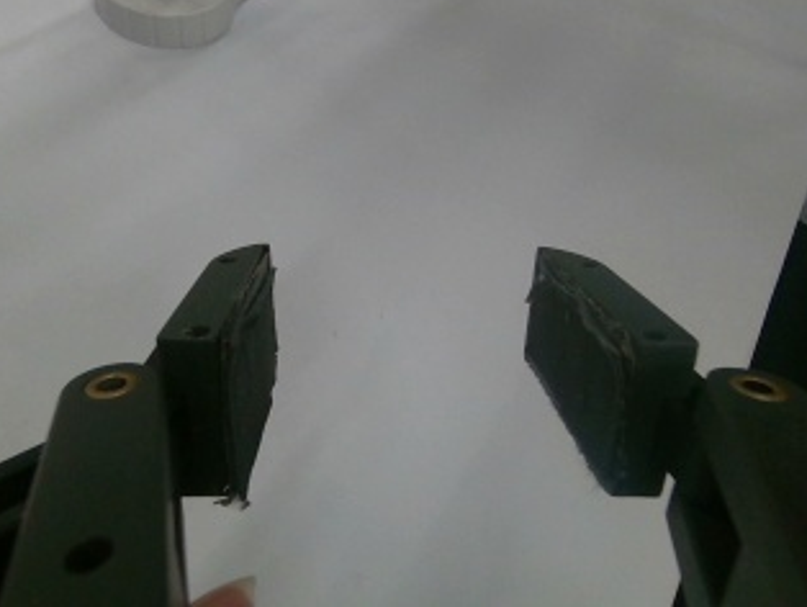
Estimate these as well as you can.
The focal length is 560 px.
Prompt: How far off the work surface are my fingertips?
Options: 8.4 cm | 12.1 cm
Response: 8.4 cm

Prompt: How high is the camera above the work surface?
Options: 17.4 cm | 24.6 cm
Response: 17.4 cm

